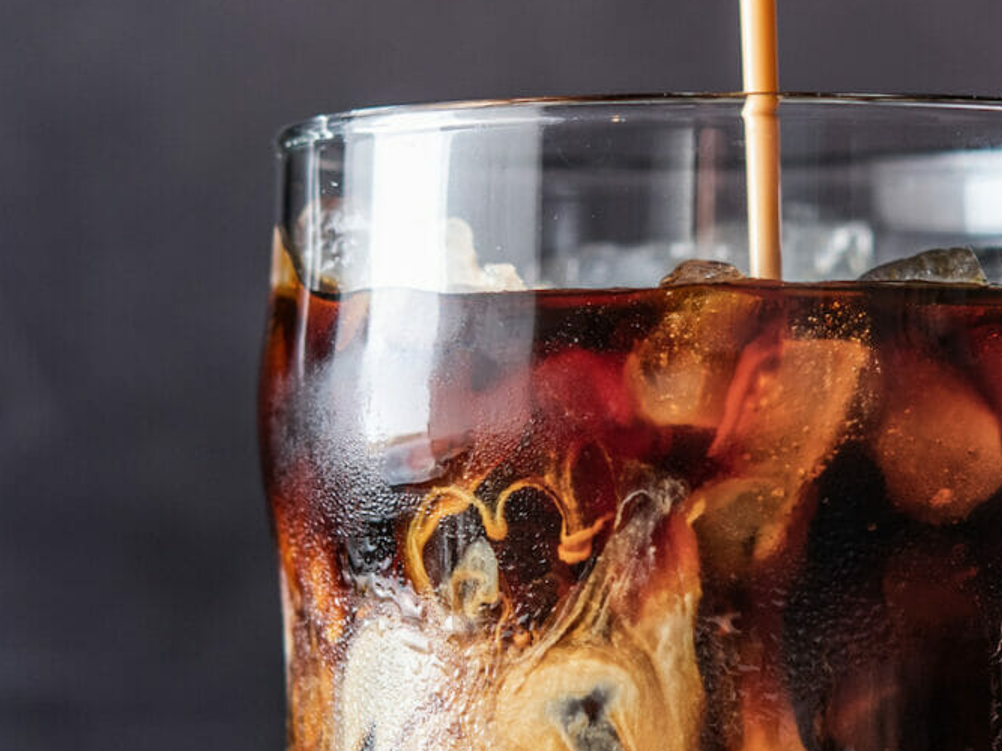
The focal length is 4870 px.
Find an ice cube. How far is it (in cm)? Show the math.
Pixel: (775, 443)
Edge pixels: (720, 567), (826, 335)
Apparent size = √((826 - 720)² + (567 - 335)²) = 255 px
Actual size ≈ 1.9 cm
Distance from the camera = focal length · actual size / apparent size = 4870 · 1.9 / 255 = 36.3 cm
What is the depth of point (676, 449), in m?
0.364
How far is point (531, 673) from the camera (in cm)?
36.8
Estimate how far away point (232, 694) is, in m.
0.528
